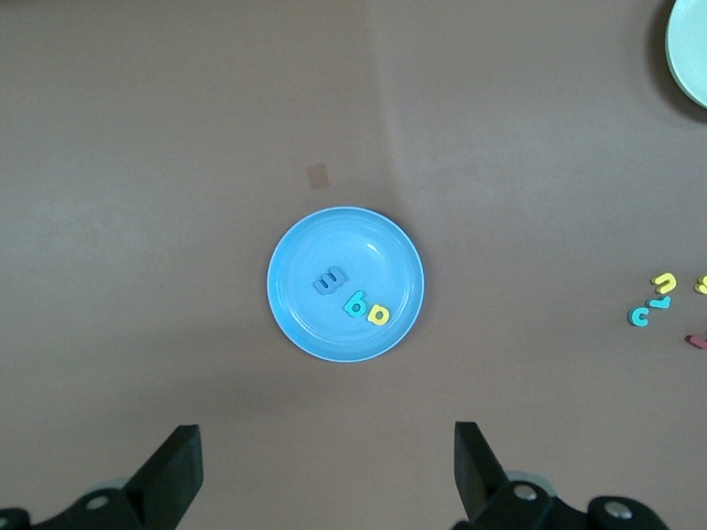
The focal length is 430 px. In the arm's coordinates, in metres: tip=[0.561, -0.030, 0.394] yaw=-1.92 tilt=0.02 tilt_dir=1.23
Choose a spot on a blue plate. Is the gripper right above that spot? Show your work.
Blue plate: pixel (345, 273)
Spot straight below the gripper: (356, 290)
Gap right in the image ~ -0.014 m
Gap up in the image ~ 0.023 m
Image right, in the arm's axes = (cos(yaw), sin(yaw)) = (cos(-1.92), sin(-1.92)) = (-0.342, -0.940)
Image up, in the arm's axes = (-sin(yaw), cos(yaw)) = (0.940, -0.342)
Move = gap right * image right + gap up * image up = -0.014 * (-0.342, -0.940) + 0.023 * (0.940, -0.342) = (0.026, 0.005) m
New position = tip + move = (0.561, -0.030) + (0.026, 0.005) = (0.587, -0.025) m
Distance to move = sqrt(0.026**2 + 0.005**2) = 0.026 m
Lined up (within 0.02 m)? 0.026 >= 0.02, so no
